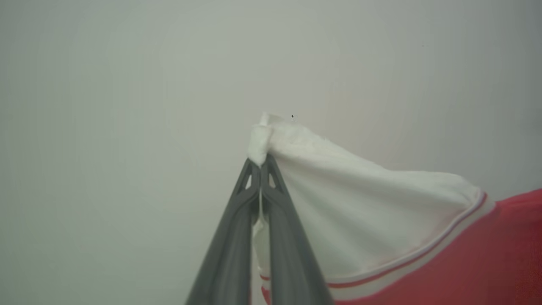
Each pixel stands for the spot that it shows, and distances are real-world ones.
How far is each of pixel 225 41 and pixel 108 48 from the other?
202 millimetres

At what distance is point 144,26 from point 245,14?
18.2cm

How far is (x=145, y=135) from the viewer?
37.5 centimetres

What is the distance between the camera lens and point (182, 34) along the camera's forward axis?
368 millimetres

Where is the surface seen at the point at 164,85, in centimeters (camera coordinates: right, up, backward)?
(-19.1, 10.8, -37.3)

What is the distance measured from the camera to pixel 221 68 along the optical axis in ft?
1.255

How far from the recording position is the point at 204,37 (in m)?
0.375

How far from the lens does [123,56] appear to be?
0.355m

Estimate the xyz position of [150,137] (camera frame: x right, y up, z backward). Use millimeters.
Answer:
(-219, 14, -379)

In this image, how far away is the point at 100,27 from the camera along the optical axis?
345mm

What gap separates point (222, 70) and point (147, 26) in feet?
0.492

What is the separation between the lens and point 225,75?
384 millimetres

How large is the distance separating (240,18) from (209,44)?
7.7cm

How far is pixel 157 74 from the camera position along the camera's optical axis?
1.207 feet

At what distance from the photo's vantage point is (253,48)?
0.388m

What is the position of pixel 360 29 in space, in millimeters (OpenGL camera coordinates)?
(188, 239, -422)

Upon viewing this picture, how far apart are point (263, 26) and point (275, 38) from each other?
31mm

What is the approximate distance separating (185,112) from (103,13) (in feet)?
0.718
